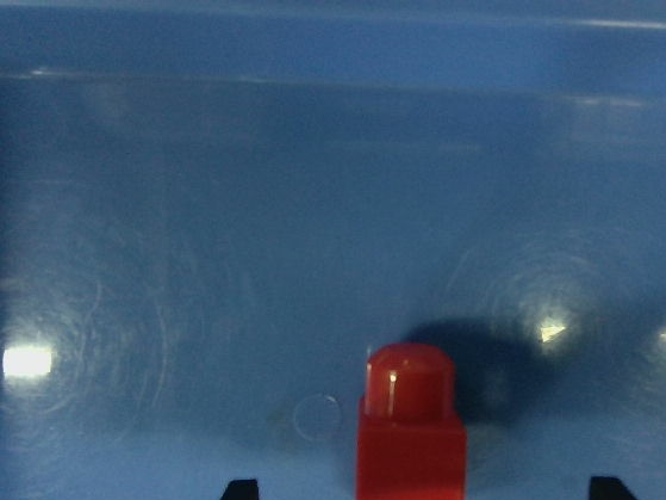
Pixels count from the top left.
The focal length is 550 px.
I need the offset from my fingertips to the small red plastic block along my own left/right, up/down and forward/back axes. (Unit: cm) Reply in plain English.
You'd move 0.5 centimetres to the left, 1.7 centimetres up and 0.5 centimetres back.

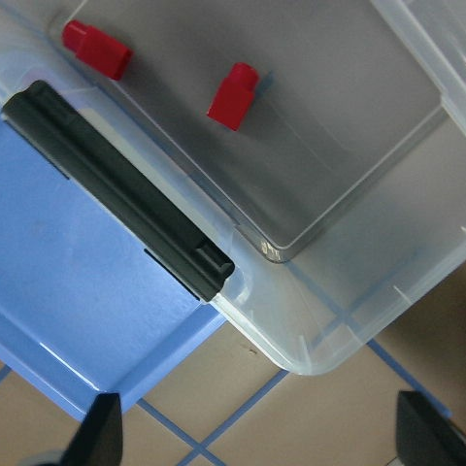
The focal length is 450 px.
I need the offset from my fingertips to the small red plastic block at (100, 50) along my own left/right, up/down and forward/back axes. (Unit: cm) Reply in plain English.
You'd move 12.3 centimetres to the left, 19.3 centimetres up and 25.3 centimetres forward.

